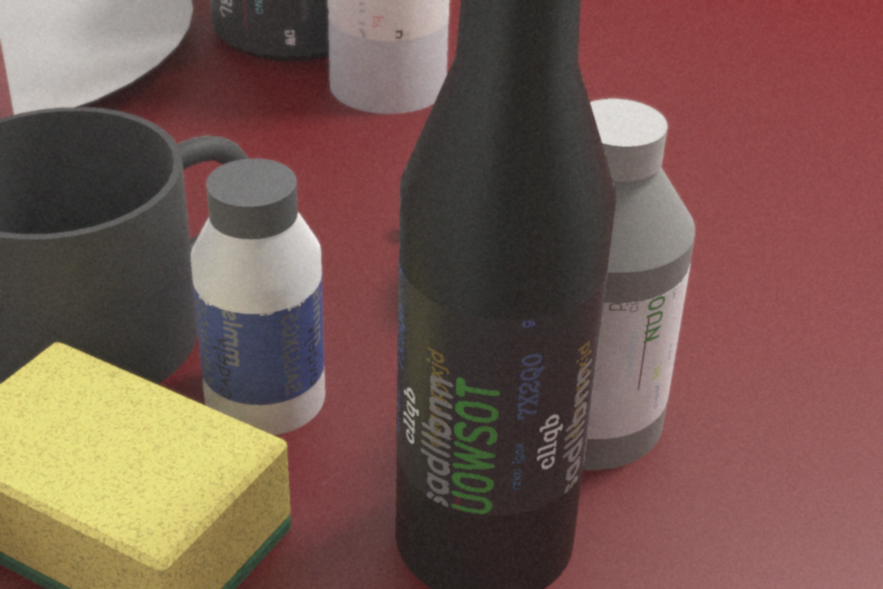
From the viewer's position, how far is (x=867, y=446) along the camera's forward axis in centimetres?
50.6

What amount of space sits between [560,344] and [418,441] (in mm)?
59

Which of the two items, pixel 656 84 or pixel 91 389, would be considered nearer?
pixel 91 389

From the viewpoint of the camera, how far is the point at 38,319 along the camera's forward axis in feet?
1.585

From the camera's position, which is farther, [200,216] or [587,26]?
[587,26]

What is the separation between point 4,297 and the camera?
48.0 centimetres

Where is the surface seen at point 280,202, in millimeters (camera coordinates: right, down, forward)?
(-53, -30, 455)

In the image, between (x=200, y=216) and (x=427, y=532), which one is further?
(x=200, y=216)

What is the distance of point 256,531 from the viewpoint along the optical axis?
0.442 m

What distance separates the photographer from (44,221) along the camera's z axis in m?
0.557

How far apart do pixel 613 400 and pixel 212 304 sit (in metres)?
0.140

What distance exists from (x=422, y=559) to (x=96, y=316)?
146mm

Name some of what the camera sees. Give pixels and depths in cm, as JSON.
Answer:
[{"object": "mug", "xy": [108, 267], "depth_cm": 47.9}]

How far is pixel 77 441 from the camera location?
17.26 inches

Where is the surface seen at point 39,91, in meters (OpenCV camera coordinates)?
(-0.200, -0.101, 0.686)

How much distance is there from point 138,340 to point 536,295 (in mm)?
192

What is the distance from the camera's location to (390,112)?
0.691 meters

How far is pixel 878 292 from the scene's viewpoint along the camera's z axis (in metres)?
0.583
